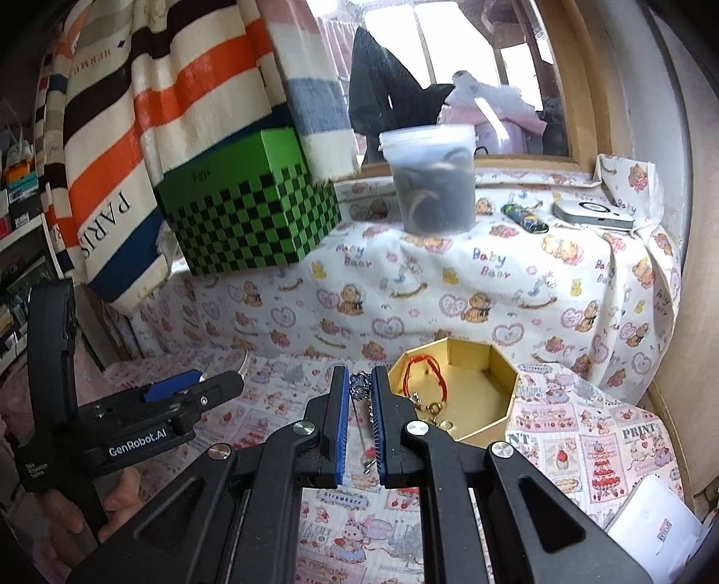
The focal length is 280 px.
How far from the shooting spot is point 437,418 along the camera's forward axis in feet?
0.764

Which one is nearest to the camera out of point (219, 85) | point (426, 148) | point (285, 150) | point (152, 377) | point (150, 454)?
point (150, 454)

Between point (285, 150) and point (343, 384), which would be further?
point (285, 150)

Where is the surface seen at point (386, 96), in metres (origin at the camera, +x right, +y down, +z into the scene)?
(0.053, -0.414, 0.439)

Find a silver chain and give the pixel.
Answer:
(360, 391)

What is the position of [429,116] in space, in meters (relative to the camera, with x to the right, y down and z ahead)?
(0.115, -0.307, 0.369)

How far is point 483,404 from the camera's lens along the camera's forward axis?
232 millimetres

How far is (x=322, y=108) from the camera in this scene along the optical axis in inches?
8.86

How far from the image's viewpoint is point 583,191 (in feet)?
0.804

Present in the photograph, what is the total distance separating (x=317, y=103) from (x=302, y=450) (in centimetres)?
28.4

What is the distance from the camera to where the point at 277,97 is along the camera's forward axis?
0.270 m

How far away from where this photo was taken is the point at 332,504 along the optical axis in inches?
6.95

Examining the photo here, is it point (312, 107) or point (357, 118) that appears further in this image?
point (357, 118)

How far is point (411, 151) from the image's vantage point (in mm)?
211

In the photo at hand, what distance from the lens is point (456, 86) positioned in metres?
0.303

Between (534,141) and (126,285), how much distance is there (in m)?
0.708

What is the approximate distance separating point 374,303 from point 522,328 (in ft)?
0.526

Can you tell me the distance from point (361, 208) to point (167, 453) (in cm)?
39.0
